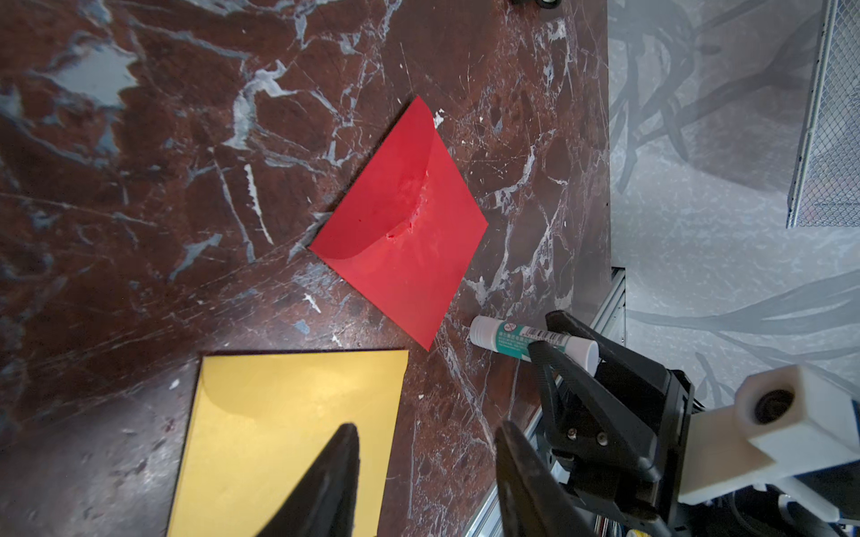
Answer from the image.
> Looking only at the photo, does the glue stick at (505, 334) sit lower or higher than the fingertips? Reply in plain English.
The glue stick at (505, 334) is higher in the photo.
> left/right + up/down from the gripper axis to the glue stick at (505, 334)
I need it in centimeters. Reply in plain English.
To line the gripper up with the glue stick at (505, 334) in its own frame, it should move 5.8 centimeters right and 5.6 centimeters down.
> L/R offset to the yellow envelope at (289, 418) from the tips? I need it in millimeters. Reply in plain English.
To be in line with the yellow envelope at (289, 418), the fingertips should slide 66 millimeters left.
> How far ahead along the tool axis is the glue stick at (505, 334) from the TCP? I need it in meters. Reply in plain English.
The remaining forward travel before the fingers are even with the glue stick at (505, 334) is 0.118 meters.
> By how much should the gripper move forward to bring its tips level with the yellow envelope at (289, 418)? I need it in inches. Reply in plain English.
The forward offset of the yellow envelope at (289, 418) from the gripper's fingertips along the tool axis is 1.4 inches.
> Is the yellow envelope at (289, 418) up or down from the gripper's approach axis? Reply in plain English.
For pointing at the yellow envelope at (289, 418), the required vertical shift in the end effector's frame is down.
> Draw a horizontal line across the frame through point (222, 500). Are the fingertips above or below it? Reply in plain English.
The fingertips appear above point (222, 500) in the frame.
